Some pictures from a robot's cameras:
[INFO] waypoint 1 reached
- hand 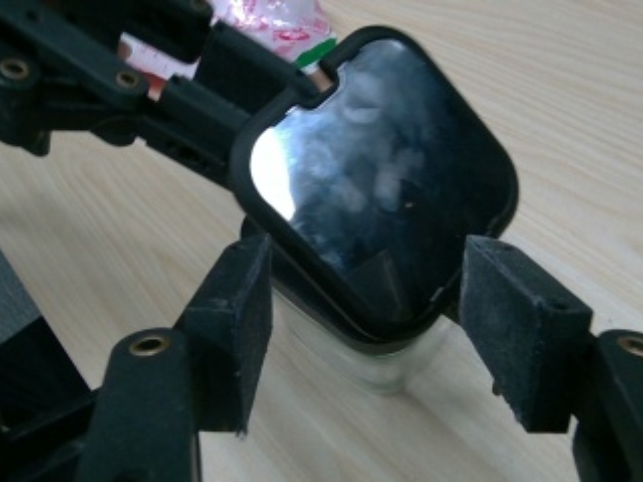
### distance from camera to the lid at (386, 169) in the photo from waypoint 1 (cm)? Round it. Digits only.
14

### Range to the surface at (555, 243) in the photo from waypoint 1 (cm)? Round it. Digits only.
23

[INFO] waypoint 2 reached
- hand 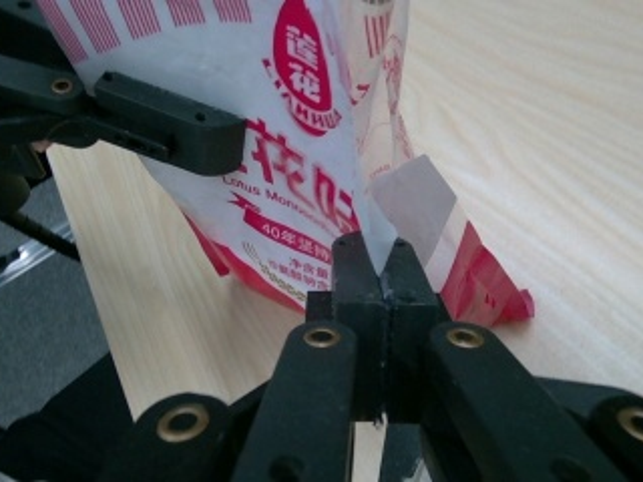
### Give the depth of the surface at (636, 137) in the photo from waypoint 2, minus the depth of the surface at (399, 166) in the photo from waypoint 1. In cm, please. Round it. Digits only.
10

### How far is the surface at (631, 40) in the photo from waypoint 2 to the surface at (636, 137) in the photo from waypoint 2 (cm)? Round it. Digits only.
9

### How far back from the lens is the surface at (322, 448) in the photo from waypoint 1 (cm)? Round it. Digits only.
19

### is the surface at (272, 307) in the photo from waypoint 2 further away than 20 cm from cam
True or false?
true

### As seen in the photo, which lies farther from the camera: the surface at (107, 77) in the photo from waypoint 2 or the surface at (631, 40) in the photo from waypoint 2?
surface at (631, 40) in the photo from waypoint 2

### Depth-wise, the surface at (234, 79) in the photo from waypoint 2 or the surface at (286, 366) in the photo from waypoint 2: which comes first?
surface at (286, 366) in the photo from waypoint 2

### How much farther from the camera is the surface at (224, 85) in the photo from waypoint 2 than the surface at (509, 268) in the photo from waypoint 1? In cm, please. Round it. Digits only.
3

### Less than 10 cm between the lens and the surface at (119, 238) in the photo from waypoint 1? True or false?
false

